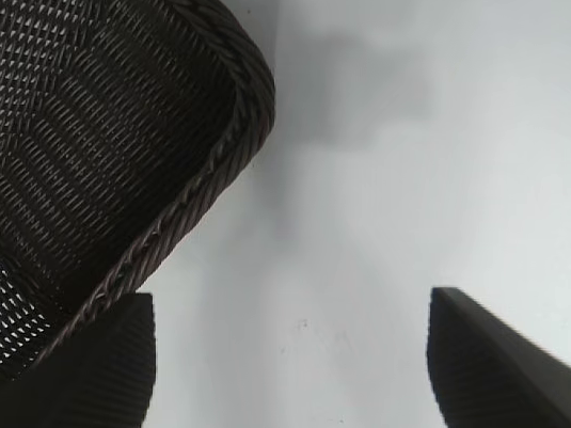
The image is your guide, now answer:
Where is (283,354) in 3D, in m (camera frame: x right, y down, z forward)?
(-0.001, 0.083, 0.328)

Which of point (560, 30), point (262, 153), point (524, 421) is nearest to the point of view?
point (524, 421)

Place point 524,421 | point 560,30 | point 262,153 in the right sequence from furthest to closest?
point 262,153 > point 560,30 > point 524,421

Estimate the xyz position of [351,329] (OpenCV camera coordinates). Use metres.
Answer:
(0.037, 0.065, 0.313)

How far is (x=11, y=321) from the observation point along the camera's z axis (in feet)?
1.202

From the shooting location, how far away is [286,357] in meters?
0.327

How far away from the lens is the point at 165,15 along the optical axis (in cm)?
33.0

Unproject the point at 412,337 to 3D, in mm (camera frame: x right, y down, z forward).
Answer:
(69, 67, 302)

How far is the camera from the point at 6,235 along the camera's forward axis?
0.371 metres

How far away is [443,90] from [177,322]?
0.211m

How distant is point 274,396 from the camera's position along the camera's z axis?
0.332 m

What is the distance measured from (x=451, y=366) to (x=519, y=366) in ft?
0.078

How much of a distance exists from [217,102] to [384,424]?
0.206m

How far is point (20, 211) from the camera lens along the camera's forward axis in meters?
0.370

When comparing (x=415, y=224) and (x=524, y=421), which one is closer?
(x=524, y=421)

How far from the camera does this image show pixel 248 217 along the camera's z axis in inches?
12.91

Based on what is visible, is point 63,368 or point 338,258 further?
point 338,258

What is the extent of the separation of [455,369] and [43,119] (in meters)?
0.335

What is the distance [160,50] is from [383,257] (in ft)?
0.602

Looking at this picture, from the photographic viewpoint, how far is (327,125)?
12.09 inches

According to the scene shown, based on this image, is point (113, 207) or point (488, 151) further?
point (113, 207)

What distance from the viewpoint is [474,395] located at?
100 mm

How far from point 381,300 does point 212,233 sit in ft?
0.357
